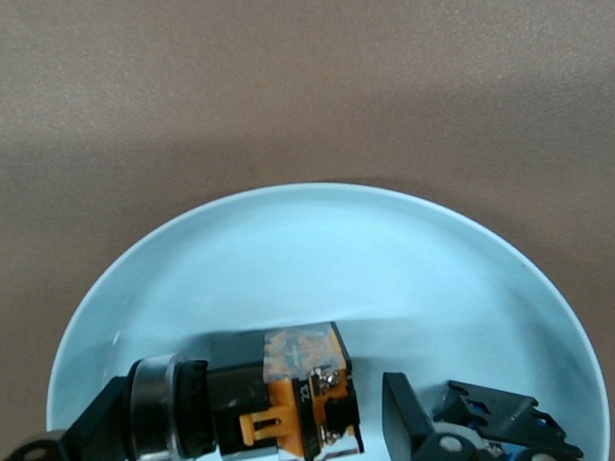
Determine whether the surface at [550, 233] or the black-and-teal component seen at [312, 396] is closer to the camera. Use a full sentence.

Comparing the surface at [550, 233] with the black-and-teal component seen at [312, 396], the nearer to the camera is the black-and-teal component seen at [312, 396].

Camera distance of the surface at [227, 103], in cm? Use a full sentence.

In this image, the depth of the surface at [227, 103] is roughly 13.9 cm.

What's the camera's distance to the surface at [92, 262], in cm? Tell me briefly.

The surface at [92, 262] sits 15.3 cm from the camera.

